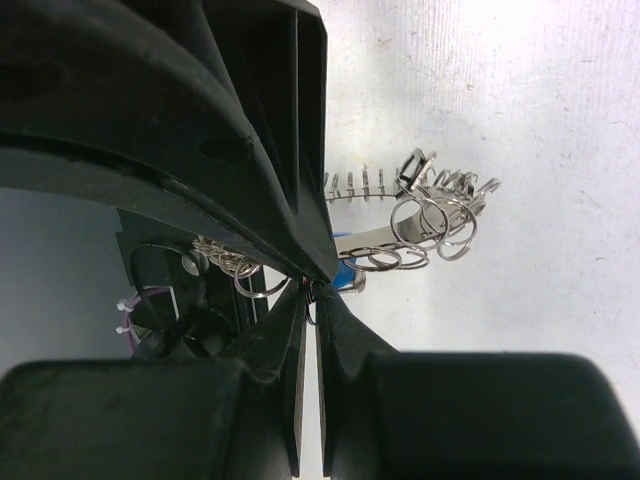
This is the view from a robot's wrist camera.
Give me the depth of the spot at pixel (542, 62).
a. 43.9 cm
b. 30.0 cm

b

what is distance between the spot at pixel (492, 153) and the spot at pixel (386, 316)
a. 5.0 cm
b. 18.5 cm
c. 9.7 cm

b

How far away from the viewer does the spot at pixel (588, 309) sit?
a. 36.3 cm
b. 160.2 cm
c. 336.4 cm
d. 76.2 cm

a

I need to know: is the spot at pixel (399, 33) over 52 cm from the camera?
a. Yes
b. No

b

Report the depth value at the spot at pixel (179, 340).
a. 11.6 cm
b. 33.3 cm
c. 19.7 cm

b

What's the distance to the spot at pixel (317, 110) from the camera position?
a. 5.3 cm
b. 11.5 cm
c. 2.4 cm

b

